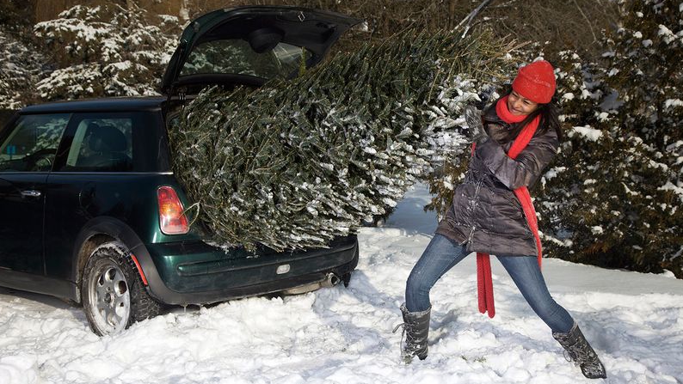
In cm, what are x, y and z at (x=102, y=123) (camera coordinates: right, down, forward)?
(-171, -49, 466)

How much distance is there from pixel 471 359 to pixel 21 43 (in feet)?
85.8

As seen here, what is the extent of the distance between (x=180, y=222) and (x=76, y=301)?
1108 millimetres

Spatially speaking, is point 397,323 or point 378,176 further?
point 397,323

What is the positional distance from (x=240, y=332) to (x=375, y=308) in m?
1.16

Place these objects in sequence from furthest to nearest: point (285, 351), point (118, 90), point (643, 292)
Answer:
point (118, 90) > point (643, 292) > point (285, 351)

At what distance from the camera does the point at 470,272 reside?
6.14 m

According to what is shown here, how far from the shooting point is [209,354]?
3986mm

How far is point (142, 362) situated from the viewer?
12.4 feet

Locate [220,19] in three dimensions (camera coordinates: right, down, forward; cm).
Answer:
(-80, -114, 428)

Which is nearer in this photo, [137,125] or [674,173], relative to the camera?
[137,125]

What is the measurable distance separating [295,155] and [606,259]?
4758mm

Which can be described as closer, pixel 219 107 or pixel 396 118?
pixel 396 118

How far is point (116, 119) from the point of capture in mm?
4564

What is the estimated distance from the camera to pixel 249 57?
5.18m

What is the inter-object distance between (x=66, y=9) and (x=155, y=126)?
1312 centimetres

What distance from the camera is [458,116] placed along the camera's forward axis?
3.54 m

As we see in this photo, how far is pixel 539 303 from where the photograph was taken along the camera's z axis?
137 inches

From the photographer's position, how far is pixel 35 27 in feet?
48.0

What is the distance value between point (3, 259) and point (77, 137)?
1.16 m

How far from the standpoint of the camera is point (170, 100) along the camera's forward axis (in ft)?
14.7

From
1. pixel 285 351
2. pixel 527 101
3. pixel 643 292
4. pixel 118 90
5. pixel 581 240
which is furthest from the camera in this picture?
pixel 118 90

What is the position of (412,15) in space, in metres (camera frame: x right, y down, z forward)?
(1.17, -2.91, 10.68)
